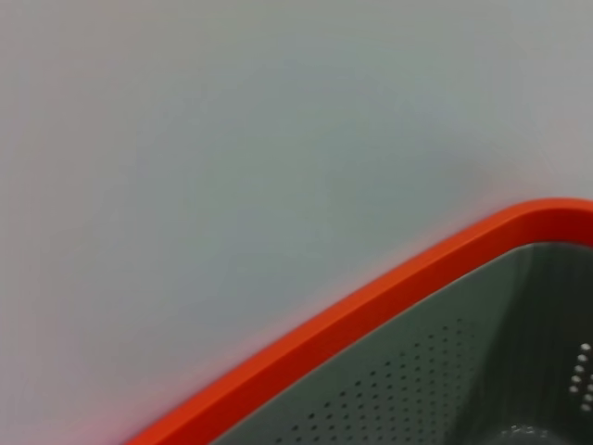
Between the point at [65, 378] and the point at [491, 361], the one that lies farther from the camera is the point at [491, 361].
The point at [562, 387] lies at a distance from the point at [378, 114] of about 249 millimeters.
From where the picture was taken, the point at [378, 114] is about 231 millimeters away.
